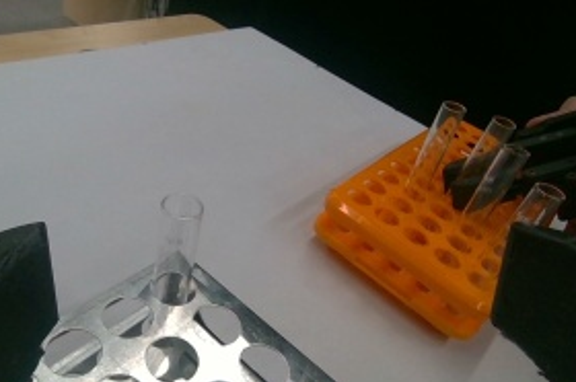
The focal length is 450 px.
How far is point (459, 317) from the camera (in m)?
0.27
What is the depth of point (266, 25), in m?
1.37
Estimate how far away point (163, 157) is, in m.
0.37
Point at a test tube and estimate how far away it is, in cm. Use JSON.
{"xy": [182, 204], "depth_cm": 15.7}
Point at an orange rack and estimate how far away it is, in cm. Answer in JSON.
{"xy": [391, 224], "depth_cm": 30.2}
